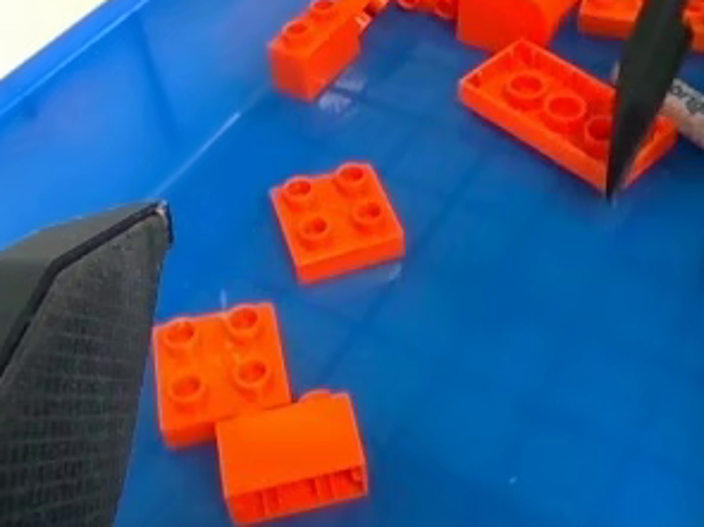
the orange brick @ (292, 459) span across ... 30 mm
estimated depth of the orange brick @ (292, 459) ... 203 mm
